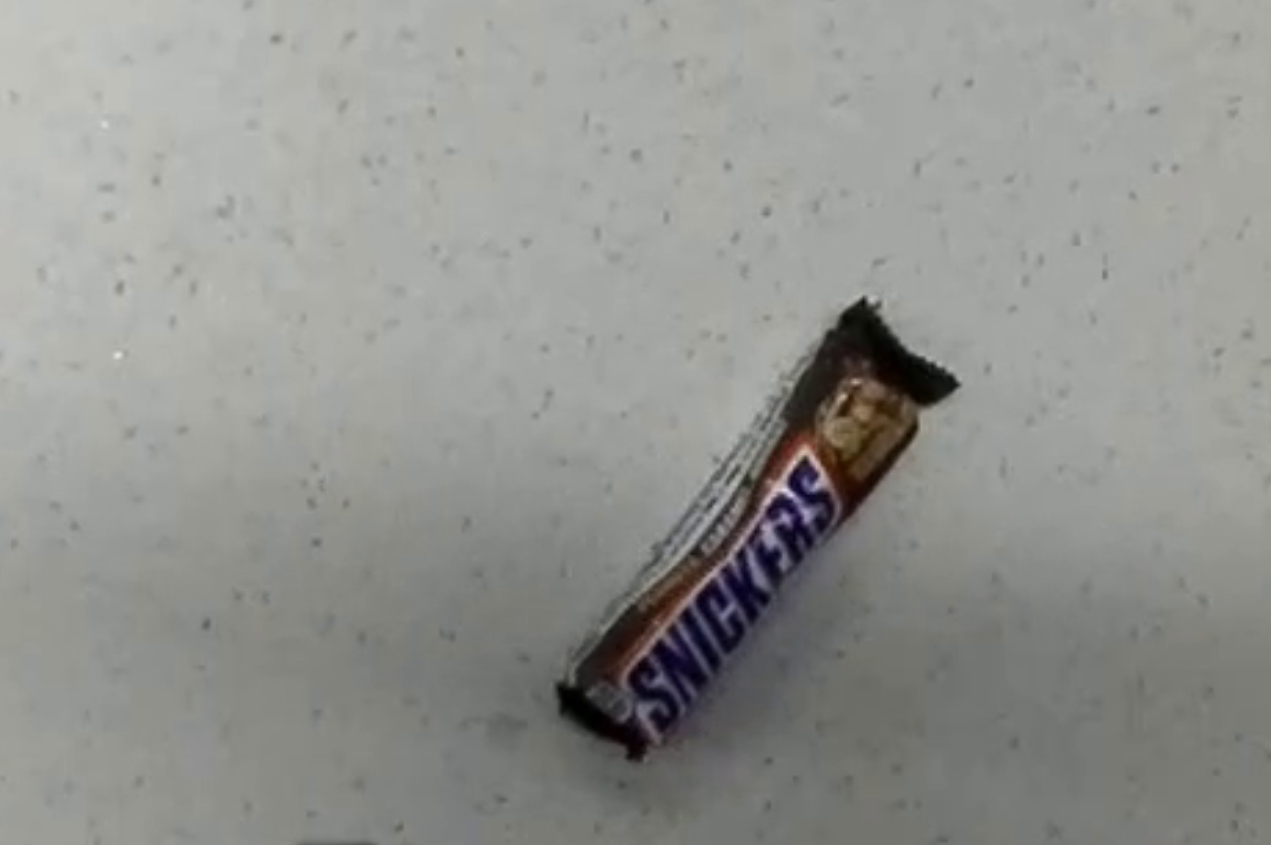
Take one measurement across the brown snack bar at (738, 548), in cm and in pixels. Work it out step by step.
Real span ≈ 12.0 cm
Edges: (592, 730), (903, 345)
Span in the image = √((903 − 592)² + (730 − 345)²) = 495 px
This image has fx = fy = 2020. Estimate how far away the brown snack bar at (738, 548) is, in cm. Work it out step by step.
Distance from the camera = focal length × real span ÷ span in the image = 2020 × 12.0 ÷ 495 = 49.0 cm
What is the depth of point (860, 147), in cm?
48.2
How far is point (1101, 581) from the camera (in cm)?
53.0
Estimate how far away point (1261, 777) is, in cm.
55.7
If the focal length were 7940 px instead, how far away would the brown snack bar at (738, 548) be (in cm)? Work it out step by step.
Distance from the camera = focal length × real span ÷ span in the image = 7940 × 12.0 ÷ 495 = 192.5 cm
